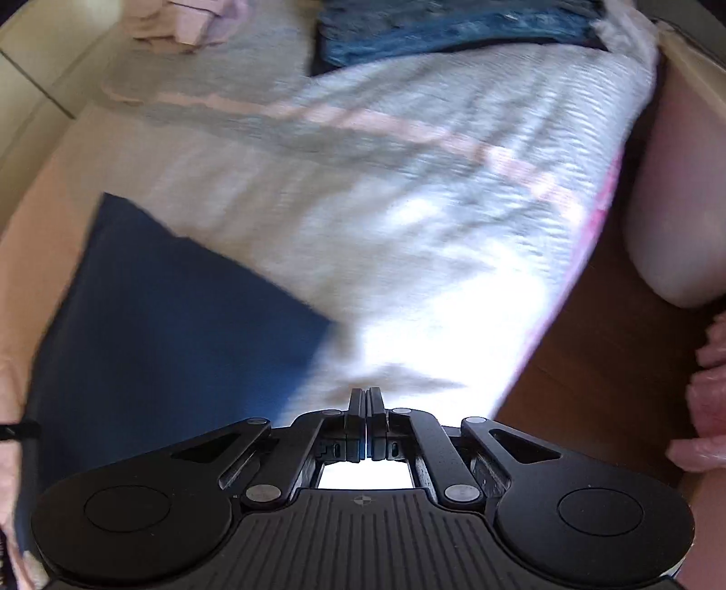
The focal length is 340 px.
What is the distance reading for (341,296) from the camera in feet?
0.69

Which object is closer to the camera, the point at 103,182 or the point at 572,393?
the point at 103,182

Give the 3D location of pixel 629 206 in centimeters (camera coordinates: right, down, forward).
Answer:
(64.0, -26.6, 60.2)

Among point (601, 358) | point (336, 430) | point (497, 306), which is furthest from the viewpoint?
point (601, 358)

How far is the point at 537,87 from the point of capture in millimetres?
207

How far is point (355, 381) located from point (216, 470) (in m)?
0.14

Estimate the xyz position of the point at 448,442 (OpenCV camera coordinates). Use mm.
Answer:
(20, 31, 77)

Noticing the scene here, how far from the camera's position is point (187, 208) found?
0.29 m

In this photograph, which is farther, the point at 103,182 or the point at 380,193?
the point at 103,182

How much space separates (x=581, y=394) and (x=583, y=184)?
1.780 ft

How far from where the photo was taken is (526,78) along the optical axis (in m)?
0.21

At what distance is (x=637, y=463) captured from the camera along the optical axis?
49.2 centimetres

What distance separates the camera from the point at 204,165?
0.998 feet

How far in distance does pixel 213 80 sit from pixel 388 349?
0.50m

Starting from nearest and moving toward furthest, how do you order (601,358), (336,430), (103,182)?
(336,430) → (103,182) → (601,358)

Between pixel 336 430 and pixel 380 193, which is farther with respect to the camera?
pixel 380 193

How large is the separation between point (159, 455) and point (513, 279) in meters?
0.20

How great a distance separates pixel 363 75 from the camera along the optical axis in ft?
0.92

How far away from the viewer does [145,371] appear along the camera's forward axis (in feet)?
0.75

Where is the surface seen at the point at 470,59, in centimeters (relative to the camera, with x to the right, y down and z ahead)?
(9.8, -24.3, 23.9)

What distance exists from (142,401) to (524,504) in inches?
10.77

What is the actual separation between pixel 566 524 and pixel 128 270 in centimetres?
37.0

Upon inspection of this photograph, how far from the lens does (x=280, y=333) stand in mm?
213
